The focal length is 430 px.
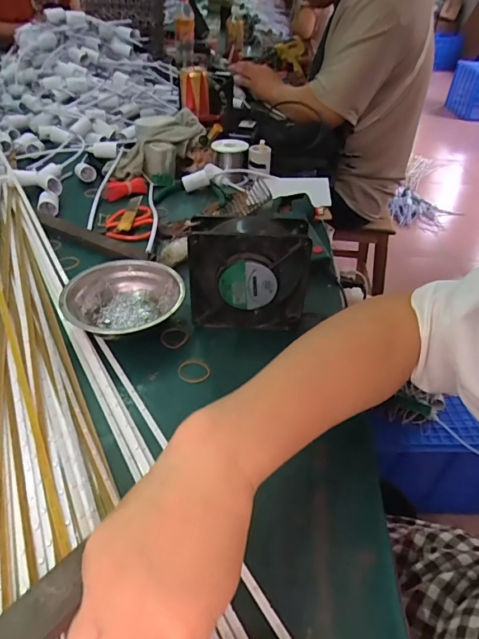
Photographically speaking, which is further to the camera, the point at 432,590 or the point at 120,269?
the point at 120,269

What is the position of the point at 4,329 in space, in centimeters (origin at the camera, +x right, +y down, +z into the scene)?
(-24.8, 1.0, 45.4)

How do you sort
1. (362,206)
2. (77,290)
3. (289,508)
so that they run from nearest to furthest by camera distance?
(289,508) → (77,290) → (362,206)

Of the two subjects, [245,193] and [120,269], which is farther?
[245,193]

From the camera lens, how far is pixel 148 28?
1144 millimetres

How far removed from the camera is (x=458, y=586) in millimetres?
379

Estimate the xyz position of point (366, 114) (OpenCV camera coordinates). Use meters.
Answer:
(0.308, -0.494, 1.042)

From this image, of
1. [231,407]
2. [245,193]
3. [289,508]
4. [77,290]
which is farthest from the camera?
[245,193]

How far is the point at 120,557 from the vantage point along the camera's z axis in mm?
198

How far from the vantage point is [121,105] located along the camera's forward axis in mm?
964

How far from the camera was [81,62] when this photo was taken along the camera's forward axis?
1.009 metres

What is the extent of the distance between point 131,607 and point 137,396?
222 mm

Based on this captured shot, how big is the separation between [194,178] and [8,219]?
299mm

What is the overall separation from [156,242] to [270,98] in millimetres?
749

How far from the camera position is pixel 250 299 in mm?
454

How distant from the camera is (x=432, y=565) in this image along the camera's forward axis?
40.2 centimetres

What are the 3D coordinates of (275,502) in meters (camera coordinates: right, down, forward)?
(0.027, 0.138, 0.324)

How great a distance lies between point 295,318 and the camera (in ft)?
1.569

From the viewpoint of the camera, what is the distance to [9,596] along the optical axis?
270 millimetres

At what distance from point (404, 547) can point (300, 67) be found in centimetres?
125.8

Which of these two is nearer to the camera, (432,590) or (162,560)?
(162,560)

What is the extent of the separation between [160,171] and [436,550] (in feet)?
2.253

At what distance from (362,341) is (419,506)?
876 mm
